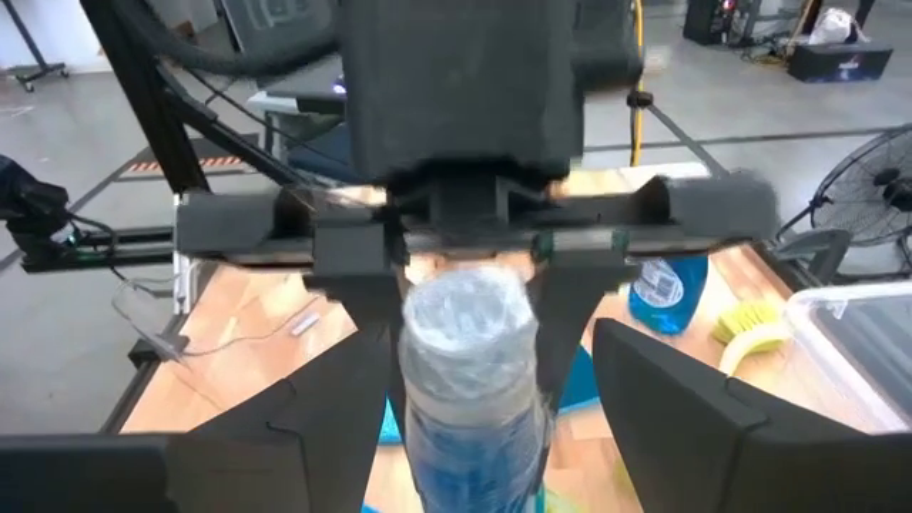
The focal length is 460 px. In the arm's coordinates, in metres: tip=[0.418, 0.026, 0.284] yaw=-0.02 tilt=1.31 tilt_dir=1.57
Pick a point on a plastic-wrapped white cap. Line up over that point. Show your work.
Plastic-wrapped white cap: pixel (470, 321)
Where the gripper would land: (496, 337)
Offset right in the image ≈ -0.006 m
Offset up in the image ≈ -0.007 m, ignoring height (the point only appears above the landing spot because of the viewpoint)
Image right, in the arm's axes = (cos(yaw), sin(yaw)) = (cos(-0.02), sin(-0.02)) = (1.000, -0.020)
Image up, in the arm's axes = (-sin(yaw), cos(yaw)) = (0.020, 1.000)
Move = offset right * image right + offset up * image up = -0.006 * (1.000, -0.020) + (-0.007) * (0.020, 1.000) = (-0.006, -0.007) m
Goal = tip + move = (0.418, 0.026) + (-0.006, -0.007) = (0.412, 0.019) m
Distance to move = sqrt((-0.006)^2 + (-0.007)^2) = 0.009 m
Already lined up (within 0.02 m)? 0.009 < 0.02, so yes
